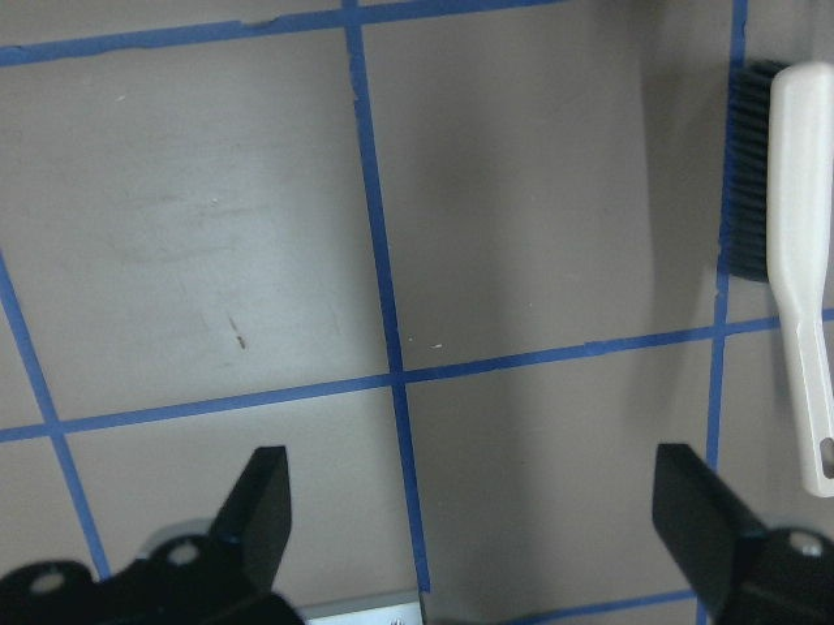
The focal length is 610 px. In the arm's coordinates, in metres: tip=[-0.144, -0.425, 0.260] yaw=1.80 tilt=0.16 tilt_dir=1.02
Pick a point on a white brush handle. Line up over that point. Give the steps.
White brush handle: at (800, 142)
Where the gripper would land: (409, 249)
Offset right in the picture ≈ 0.225 m
Offset up in the picture ≈ 0.066 m
Picture right, in the arm's axes = (cos(yaw), sin(yaw)) = (cos(1.80), sin(1.80)) = (-0.227, 0.974)
Picture up, in the arm's axes = (-sin(yaw), cos(yaw)) = (-0.974, -0.227)
Move = offset right · picture right + offset up · picture up = 0.225 · (-0.227, 0.974) + 0.066 · (-0.974, -0.227) = (-0.115, 0.204) m
Goal = tip + move = (-0.144, -0.425) + (-0.115, 0.204) = (-0.259, -0.221) m
Distance to move = √((-0.115)² + 0.204²) = 0.234 m
Lined up already (within 0.02 m)? 0.234 ≥ 0.02, so no
